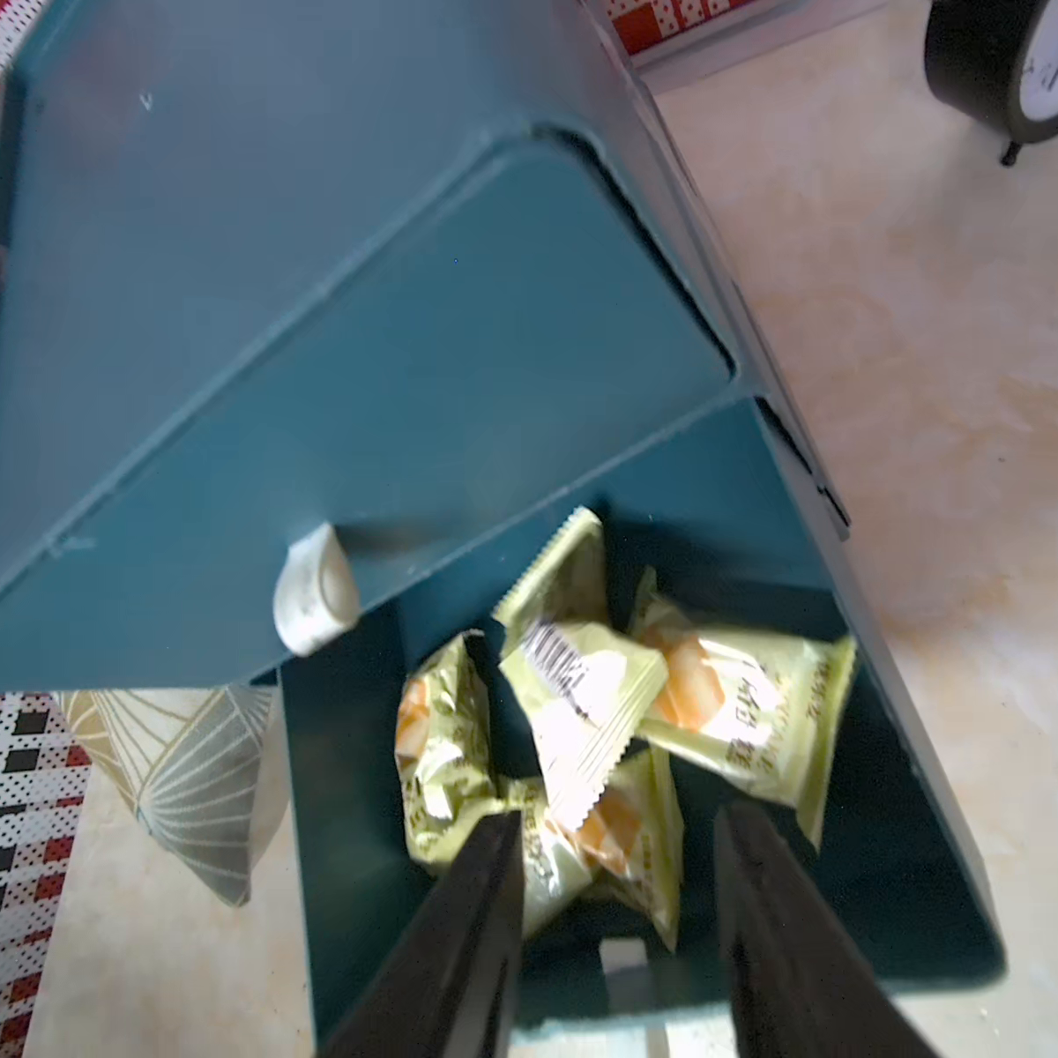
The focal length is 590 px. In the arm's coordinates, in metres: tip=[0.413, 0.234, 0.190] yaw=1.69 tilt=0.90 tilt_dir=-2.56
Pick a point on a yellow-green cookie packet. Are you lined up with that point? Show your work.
Yellow-green cookie packet: pixel (584, 681)
Spot straight below the gripper: (827, 781)
Gap right in the picture ≈ -0.039 m
Gap up in the picture ≈ 0.031 m
Picture right, in the arm's axes = (cos(yaw), sin(yaw)) = (cos(1.69), sin(1.69)) = (-0.119, 0.993)
Picture up, in the arm's axes = (-sin(yaw), cos(yaw)) = (-0.993, -0.119)
Move = gap right * picture right + gap up * picture up = -0.039 * (-0.119, 0.993) + 0.031 * (-0.993, -0.119) = (-0.026, -0.042) m
New position = tip + move = (0.413, 0.234) + (-0.026, -0.042) = (0.387, 0.192) m
Length of the move = sqrt((-0.026)^2 + (-0.042)^2) = 0.049 m
Lined up (within 0.02 m)? 0.049 >= 0.02, so no
